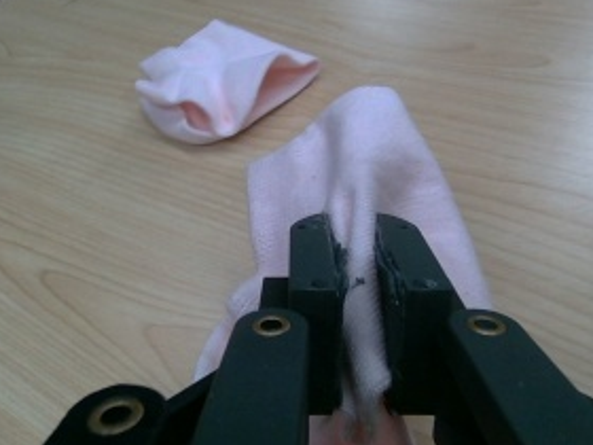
Guess how far the surface at x=7, y=312 is from the lens. (in inches) Round it. -> 7 inches.
The surface at x=3, y=244 vs the surface at x=344, y=164: is the first one nearer the camera? -> No.
What distance is the surface at x=452, y=113 from the camera at? (in inches) Round it. -> 9 inches.
Checking: how far is the surface at x=176, y=87 from the surface at x=439, y=314? (in inches) Round it. -> 8 inches.
